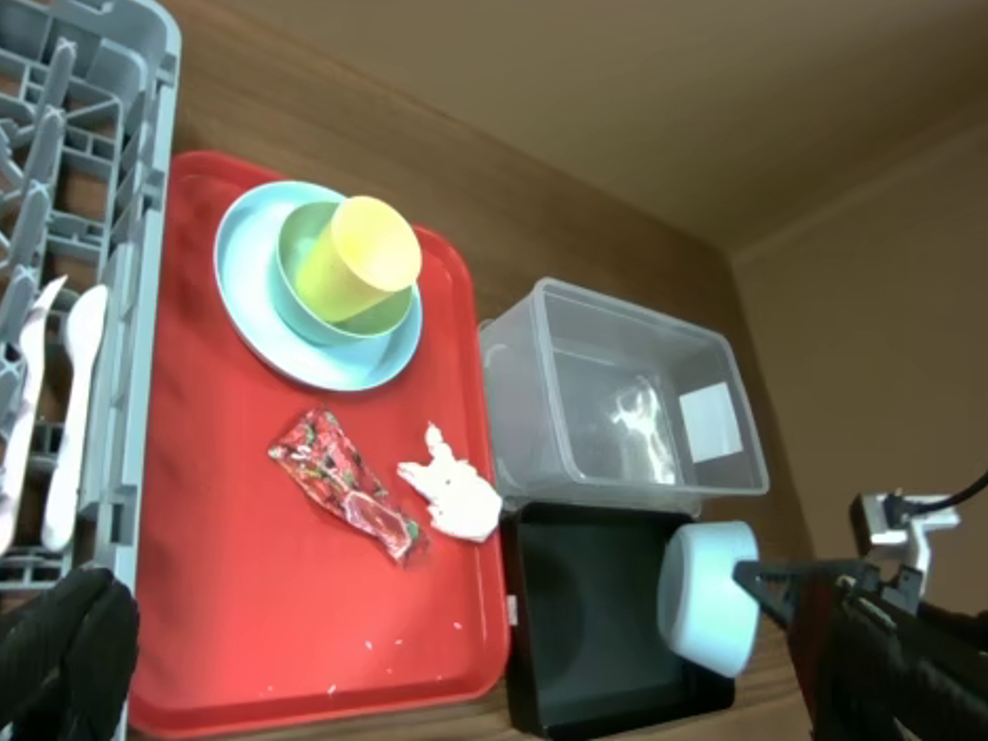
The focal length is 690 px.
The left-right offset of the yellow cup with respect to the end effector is 0.071 m to the left.
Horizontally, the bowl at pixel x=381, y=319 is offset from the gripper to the left.
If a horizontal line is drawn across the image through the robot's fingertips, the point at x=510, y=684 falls below it.
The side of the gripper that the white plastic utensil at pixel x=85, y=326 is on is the left.
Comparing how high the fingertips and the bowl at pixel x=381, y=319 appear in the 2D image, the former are lower.
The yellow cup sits 0.481 m from the camera.
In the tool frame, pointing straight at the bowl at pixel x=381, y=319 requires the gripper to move down.
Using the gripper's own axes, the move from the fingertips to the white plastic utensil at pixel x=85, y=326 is 0.219 m to the left, 0.083 m down and 0.293 m forward.
